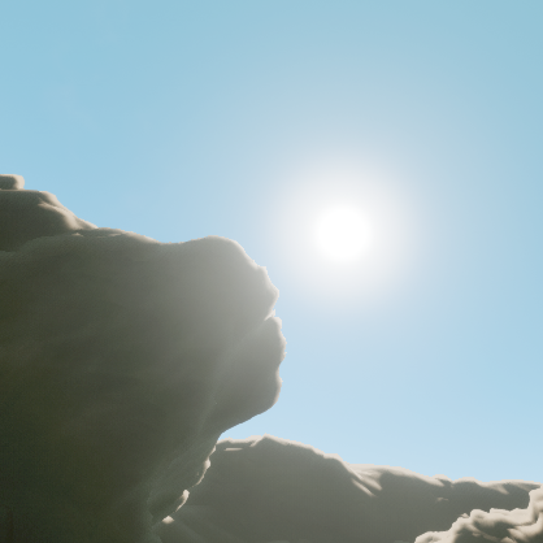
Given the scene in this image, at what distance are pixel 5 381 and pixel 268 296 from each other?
15.4 m

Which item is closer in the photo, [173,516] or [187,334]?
[187,334]

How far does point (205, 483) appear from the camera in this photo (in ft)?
167

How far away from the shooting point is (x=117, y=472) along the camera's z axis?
1567 cm

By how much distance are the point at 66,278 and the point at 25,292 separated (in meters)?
1.70

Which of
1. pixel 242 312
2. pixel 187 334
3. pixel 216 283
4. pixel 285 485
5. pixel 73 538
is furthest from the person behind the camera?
pixel 285 485

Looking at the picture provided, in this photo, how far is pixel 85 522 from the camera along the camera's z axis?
13.6 m

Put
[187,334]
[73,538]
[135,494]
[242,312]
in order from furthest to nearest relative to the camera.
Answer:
[242,312], [187,334], [135,494], [73,538]

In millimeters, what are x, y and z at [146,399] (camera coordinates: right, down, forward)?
(-5200, 5348, 17533)

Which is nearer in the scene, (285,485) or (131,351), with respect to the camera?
(131,351)

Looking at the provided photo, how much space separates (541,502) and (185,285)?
105 ft

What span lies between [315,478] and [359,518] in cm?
742

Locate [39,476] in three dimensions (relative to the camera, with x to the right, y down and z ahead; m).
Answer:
(-7.74, 6.86, 14.21)

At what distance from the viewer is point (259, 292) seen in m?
25.8

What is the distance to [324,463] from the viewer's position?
52.7 meters

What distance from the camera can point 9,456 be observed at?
1421cm

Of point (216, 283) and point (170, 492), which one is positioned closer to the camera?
point (216, 283)

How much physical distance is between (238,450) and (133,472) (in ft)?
122

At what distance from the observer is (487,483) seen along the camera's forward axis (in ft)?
201

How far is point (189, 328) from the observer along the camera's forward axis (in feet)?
62.3

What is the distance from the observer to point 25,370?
51.5 ft

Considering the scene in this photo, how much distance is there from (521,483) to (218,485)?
45.7 m

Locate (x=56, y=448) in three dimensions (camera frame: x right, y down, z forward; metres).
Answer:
(-7.61, 6.31, 15.05)
